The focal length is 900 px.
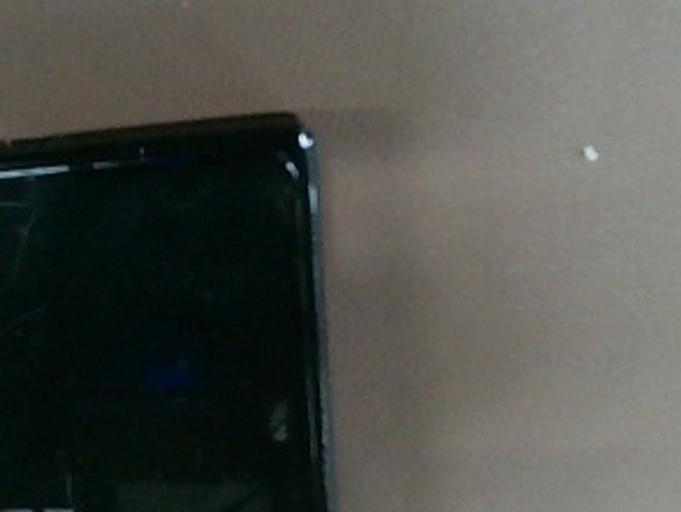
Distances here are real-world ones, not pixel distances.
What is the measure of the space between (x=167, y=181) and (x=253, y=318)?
0.070 ft

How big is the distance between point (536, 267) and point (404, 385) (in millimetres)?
25

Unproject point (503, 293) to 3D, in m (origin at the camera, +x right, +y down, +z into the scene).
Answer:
(0.023, 0.005, 0.133)

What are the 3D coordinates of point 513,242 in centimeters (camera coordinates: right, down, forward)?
(2.4, -0.2, 13.0)

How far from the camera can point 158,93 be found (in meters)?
0.12

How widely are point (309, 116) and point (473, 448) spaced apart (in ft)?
0.19

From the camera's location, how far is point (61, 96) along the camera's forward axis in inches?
4.47

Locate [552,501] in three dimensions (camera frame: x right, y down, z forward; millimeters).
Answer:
(33, 39, 147)

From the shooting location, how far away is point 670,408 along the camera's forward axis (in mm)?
144

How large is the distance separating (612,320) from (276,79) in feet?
0.20

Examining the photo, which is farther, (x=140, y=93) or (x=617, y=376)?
(x=617, y=376)

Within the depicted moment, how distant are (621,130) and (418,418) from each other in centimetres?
5.0

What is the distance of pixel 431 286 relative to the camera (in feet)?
0.43

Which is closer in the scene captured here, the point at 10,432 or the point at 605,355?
the point at 10,432

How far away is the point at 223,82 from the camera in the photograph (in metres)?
0.12

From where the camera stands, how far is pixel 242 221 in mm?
112

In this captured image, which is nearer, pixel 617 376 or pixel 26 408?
pixel 26 408

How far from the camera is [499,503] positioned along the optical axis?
14.6 centimetres

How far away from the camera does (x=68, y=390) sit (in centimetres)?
11.6

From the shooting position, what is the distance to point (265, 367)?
0.12 meters

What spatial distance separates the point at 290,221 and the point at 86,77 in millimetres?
32
